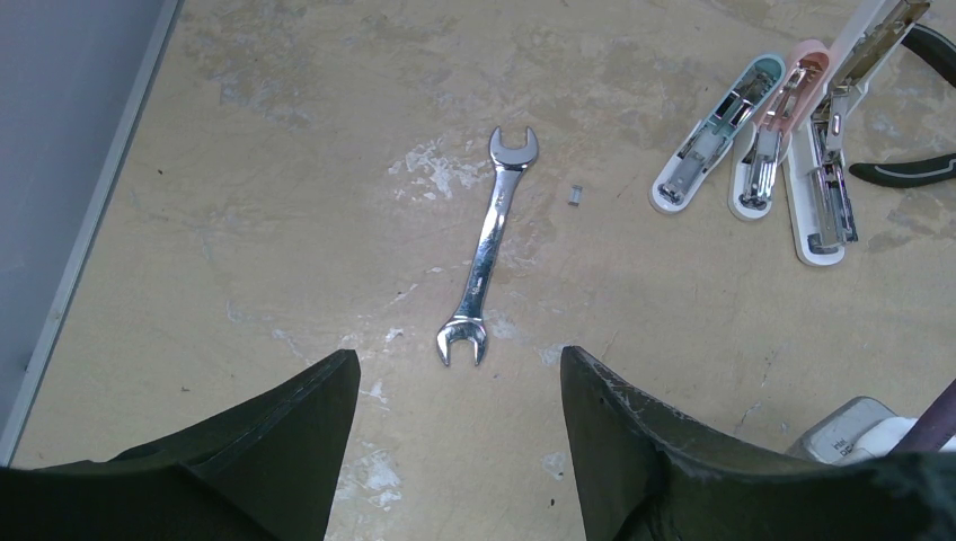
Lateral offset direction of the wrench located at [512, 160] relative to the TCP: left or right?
Right.
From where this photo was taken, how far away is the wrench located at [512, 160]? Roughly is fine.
340mm.
